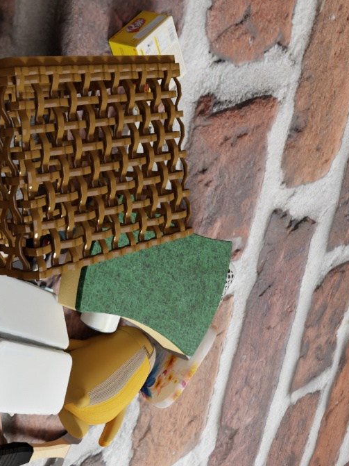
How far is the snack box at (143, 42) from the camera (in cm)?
96.2
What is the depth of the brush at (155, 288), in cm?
99.3
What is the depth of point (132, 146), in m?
0.983
